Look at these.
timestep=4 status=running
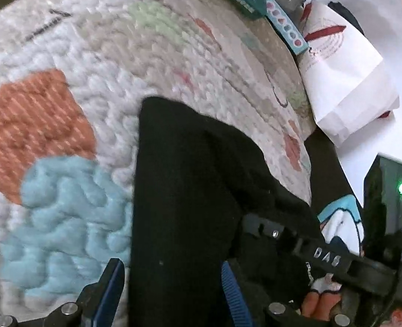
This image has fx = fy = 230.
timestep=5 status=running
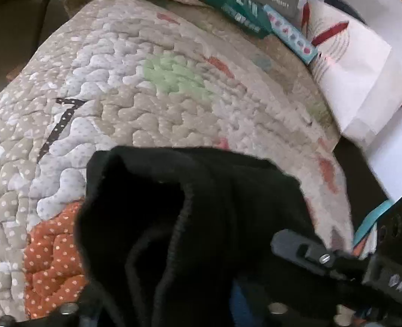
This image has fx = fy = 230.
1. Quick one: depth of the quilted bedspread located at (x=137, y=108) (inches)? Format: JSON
{"estimate_in": 7.3}
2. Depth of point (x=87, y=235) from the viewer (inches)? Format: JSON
{"estimate_in": 3.4}
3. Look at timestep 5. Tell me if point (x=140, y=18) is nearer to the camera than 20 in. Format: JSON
{"estimate": true}
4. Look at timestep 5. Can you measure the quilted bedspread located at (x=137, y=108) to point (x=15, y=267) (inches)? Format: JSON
{"estimate_in": 5.9}
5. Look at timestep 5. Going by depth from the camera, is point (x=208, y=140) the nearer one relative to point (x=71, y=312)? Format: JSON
{"estimate": false}
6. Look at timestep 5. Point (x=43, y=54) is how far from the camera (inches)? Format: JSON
{"estimate_in": 7.4}
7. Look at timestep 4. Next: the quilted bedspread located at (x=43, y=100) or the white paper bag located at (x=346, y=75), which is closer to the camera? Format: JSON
{"estimate": "quilted bedspread"}
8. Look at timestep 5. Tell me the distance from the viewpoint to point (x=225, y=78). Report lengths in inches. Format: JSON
{"estimate_in": 12.8}
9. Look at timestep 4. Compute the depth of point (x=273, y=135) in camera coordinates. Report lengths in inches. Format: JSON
{"estimate_in": 16.7}
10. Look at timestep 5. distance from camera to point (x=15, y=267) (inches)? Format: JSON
{"estimate_in": 3.2}
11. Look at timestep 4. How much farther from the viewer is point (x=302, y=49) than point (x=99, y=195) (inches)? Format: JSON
{"estimate_in": 18.9}
